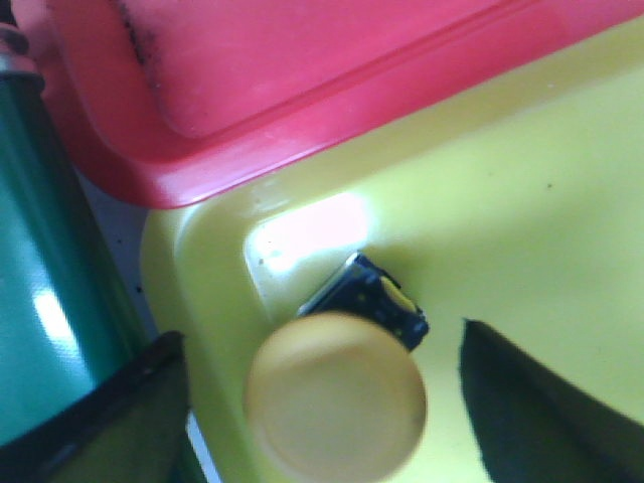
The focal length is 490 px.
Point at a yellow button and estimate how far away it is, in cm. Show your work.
Position in the image: (338, 392)
Endpoints: (246, 397), (426, 397)
Size in the image = 426 - 246 = 180 px
True size ≈ 3.7 cm
Distance = focal length × true size / size in the image = 490 × 3.7 / 180 = 10.1 cm
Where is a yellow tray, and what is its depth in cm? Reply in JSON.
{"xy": [522, 201], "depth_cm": 16.4}
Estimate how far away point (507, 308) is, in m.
0.169
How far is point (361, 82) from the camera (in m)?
0.141
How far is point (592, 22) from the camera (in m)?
0.130
